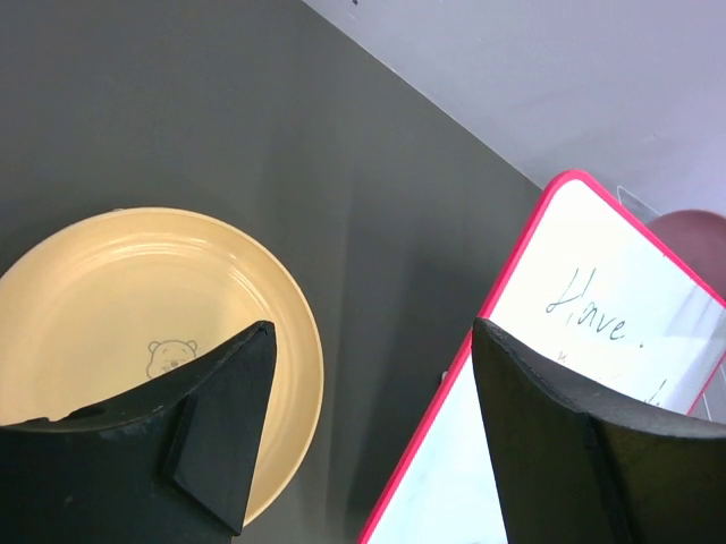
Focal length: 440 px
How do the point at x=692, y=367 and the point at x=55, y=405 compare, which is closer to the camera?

The point at x=55, y=405

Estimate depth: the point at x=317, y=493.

31.8 cm

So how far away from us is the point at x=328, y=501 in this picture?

32.3 cm

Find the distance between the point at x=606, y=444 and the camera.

6.0 cm

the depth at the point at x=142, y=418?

7.0 cm

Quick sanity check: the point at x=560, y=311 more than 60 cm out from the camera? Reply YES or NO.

NO

